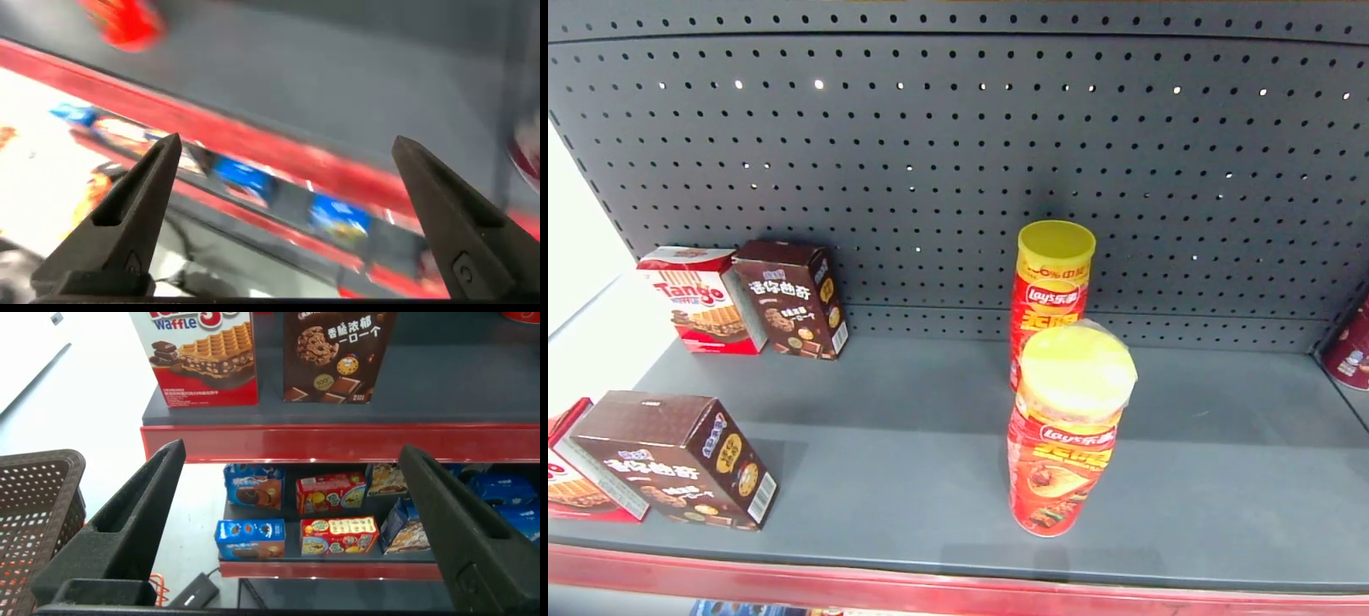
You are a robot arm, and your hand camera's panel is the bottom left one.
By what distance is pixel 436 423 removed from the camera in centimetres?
27.3

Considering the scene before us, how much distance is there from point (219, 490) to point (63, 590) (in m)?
1.377

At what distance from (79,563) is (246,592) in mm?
990

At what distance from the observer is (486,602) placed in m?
0.074

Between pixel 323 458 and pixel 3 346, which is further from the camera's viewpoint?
pixel 3 346

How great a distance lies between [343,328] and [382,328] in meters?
0.032

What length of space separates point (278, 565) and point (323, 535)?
0.127 m

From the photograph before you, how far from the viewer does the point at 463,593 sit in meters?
0.082

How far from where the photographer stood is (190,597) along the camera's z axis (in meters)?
1.046

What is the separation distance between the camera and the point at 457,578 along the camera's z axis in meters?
0.086

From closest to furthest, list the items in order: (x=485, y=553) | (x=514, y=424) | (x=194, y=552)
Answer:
(x=485, y=553)
(x=514, y=424)
(x=194, y=552)

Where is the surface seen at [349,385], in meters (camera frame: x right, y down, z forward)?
(0.080, -0.082, 0.276)

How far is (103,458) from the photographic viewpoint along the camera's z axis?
5.419 ft

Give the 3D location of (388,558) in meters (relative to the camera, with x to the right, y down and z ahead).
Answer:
(0.256, 0.197, 0.589)

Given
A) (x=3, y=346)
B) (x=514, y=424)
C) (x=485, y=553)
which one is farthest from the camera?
(x=3, y=346)

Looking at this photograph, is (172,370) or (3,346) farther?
(3,346)

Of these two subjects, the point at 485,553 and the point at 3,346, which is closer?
the point at 485,553

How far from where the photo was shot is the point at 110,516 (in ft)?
0.276

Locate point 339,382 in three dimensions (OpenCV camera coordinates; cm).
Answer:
(7.0, -8.4, 27.4)

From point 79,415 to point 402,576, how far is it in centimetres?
212.2

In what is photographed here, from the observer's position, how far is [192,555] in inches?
47.96

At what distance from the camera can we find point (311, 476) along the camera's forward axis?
669 millimetres

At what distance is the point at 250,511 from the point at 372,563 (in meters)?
0.306
